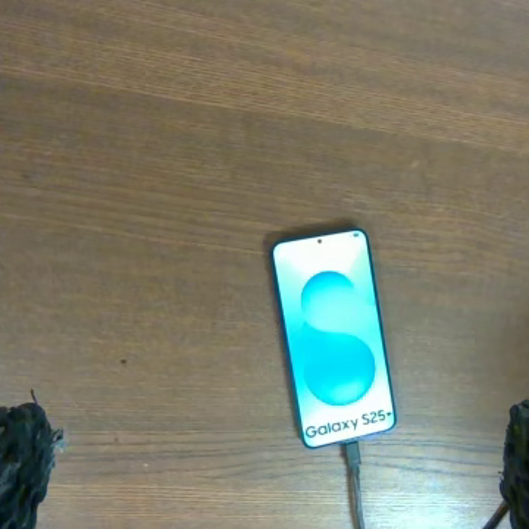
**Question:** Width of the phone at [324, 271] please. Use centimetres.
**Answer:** ~7.5 centimetres

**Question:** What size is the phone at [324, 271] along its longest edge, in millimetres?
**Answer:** ~157 millimetres

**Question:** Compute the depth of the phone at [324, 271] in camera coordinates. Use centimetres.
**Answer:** ~35.9 centimetres

